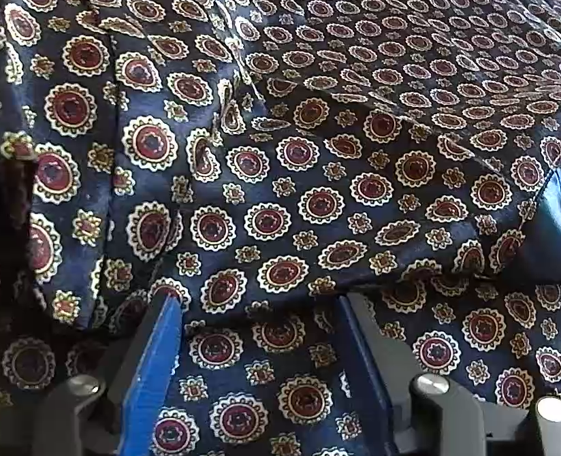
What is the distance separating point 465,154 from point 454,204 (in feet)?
0.071

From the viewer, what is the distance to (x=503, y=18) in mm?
235

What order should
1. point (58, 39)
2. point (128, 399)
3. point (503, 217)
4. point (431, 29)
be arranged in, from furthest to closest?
point (431, 29) > point (503, 217) > point (58, 39) > point (128, 399)

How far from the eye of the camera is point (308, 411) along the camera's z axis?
10.7 centimetres

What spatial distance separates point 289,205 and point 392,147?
4.6 centimetres

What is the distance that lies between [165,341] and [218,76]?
3.57 inches

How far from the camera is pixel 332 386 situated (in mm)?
111

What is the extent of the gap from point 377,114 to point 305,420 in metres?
0.114

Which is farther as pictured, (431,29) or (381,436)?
(431,29)

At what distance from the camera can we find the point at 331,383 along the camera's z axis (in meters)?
0.112

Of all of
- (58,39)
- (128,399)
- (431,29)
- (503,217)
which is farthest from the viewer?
(431,29)

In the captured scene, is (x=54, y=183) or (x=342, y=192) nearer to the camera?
(x=54, y=183)

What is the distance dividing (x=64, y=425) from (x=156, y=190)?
0.068 meters

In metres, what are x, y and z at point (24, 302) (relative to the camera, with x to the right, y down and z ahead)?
(-0.076, 0.024, 0.107)

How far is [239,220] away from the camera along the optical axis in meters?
0.134

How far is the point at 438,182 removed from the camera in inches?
5.52

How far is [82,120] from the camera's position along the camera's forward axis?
9.7cm

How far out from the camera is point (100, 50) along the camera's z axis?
10.6 cm

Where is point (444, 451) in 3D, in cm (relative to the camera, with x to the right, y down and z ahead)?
(2.6, 3.6, 5.6)

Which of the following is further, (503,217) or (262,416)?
(503,217)

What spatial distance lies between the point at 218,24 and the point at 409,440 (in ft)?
0.513

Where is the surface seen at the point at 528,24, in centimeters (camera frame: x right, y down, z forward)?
(18.0, -14.1, 23.4)

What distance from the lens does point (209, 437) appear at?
10.1cm
